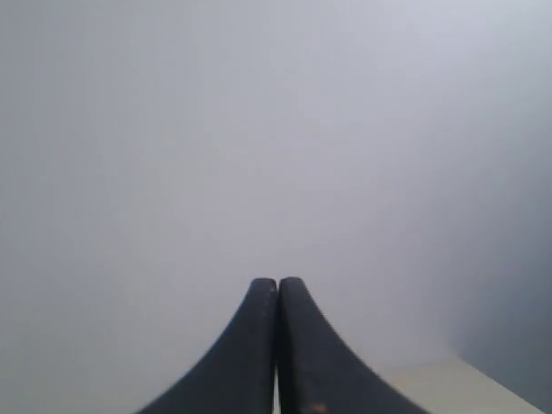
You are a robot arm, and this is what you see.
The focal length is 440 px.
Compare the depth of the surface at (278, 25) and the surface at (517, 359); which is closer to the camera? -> The surface at (278, 25).
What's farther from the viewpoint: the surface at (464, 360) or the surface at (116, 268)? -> The surface at (464, 360).
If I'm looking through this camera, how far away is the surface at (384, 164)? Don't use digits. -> Twenty-six inches.
